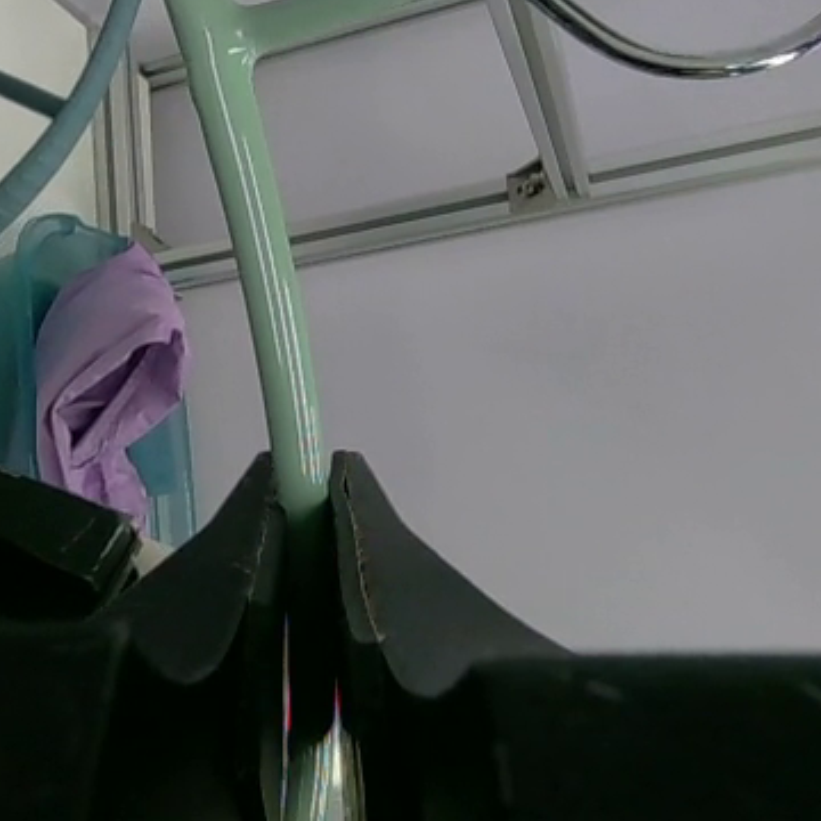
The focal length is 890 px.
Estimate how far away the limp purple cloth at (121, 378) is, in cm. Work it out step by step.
Actual size ~ 11.7 cm
Edge pixels: (37, 353), (181, 397)
Apparent size = sqrt((181 - 37)**2 + (397 - 353)**2) = 151 px
Depth = focal length * actual size / apparent size = 890 * 11.7 / 151 = 69.0 cm
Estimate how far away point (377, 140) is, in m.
1.035
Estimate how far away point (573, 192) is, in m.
0.765
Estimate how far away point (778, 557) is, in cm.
81.4
